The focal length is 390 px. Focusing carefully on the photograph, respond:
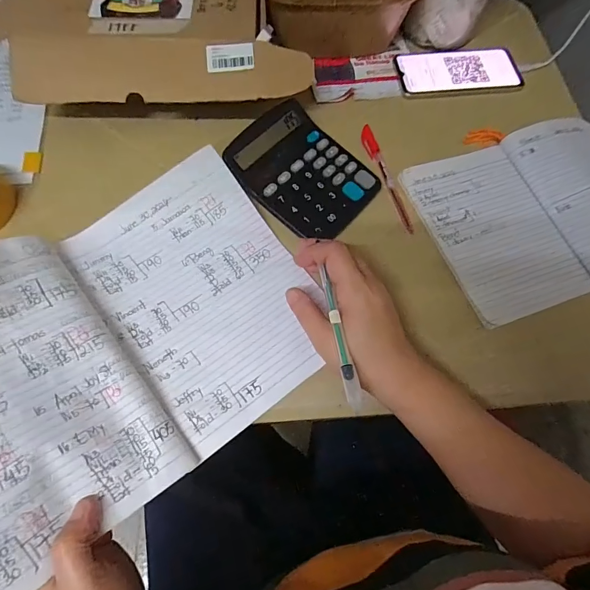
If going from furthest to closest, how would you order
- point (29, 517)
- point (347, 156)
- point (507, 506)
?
1. point (347, 156)
2. point (507, 506)
3. point (29, 517)

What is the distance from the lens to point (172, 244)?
39.1 centimetres

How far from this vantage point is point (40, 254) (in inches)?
13.41

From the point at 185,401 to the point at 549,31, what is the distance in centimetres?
121.5

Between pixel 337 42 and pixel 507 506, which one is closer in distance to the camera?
pixel 507 506

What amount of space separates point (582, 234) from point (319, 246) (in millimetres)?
295

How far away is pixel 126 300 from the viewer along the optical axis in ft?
1.195

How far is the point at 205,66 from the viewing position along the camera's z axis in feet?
1.355

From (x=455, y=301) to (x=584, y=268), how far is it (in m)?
0.139

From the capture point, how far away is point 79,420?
29.4cm

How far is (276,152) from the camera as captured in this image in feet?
1.382

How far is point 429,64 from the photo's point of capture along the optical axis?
0.499 m

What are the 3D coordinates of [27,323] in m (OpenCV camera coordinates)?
(-0.213, 0.023, 0.309)

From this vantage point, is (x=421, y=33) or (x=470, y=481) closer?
(x=470, y=481)

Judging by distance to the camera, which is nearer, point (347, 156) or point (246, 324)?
point (246, 324)

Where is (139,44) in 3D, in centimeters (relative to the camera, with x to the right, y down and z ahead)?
(-16.6, -26.6, 41.2)

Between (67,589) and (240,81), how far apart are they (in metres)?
0.454

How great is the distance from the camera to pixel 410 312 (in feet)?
1.258

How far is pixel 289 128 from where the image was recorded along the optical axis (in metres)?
0.427

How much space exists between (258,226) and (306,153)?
100mm

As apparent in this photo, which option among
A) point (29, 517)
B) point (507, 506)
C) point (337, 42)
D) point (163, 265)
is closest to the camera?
point (29, 517)

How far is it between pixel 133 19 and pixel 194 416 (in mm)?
425

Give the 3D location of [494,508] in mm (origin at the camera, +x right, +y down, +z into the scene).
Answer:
(158, 169, 306)
